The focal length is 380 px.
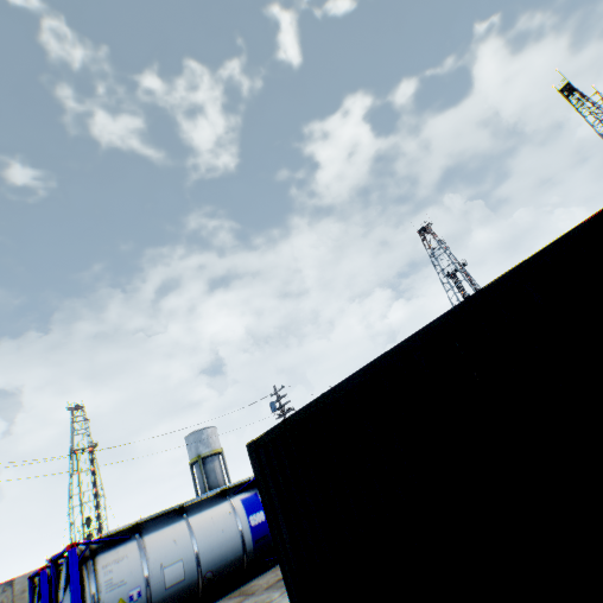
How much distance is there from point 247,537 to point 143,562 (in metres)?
3.42

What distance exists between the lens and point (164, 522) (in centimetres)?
1310

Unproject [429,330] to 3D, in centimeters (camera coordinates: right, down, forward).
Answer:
(154, 35, 446)

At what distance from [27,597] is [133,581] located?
16.9 metres

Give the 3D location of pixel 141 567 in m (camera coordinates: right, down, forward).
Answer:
(-4.53, 7.73, 11.91)

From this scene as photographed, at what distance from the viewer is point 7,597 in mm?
22231

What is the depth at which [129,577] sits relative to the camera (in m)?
11.7

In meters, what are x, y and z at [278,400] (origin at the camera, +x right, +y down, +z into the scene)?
(-1.66, 8.36, 32.84)

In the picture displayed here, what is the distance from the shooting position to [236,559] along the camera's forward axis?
44.3 feet

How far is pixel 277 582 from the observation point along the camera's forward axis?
11349 mm

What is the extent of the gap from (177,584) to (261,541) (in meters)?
3.03

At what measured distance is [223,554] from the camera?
43.5 feet

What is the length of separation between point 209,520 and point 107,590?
325 centimetres

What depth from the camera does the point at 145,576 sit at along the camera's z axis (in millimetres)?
11854

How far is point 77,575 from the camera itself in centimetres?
1107

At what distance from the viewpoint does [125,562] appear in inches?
465

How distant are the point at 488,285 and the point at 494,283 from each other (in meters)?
0.07
